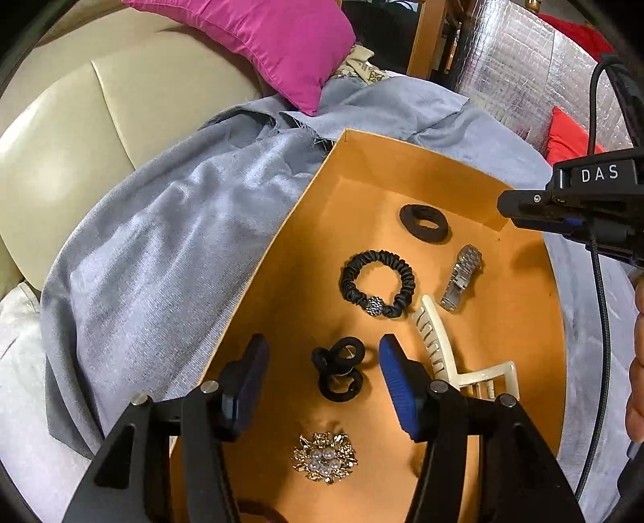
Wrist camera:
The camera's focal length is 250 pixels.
Let me know the depth of the surface at (150, 337). Use centimetres. Format: JSON

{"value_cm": 14.8}

The surface at (207, 346) and the surface at (337, 378): distance in centimetres? Format: JSON

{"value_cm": 9.0}

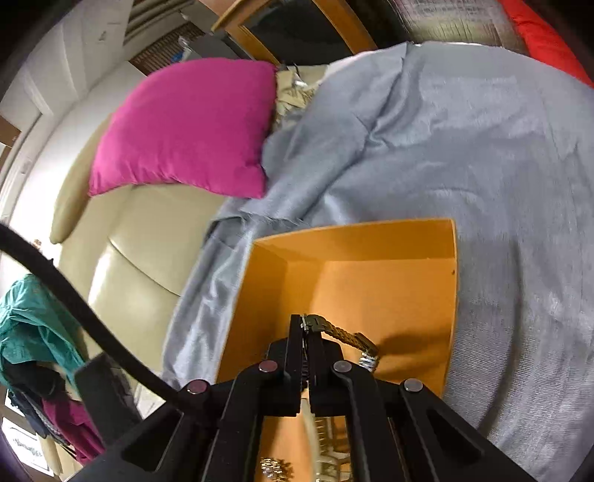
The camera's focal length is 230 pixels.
Let me know the depth of the surface at (236, 342). Use centimetres. Format: JSON

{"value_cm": 21.8}

The surface at (284, 220) and the surface at (236, 342): distance in centimetres? Format: JSON

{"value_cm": 18.2}

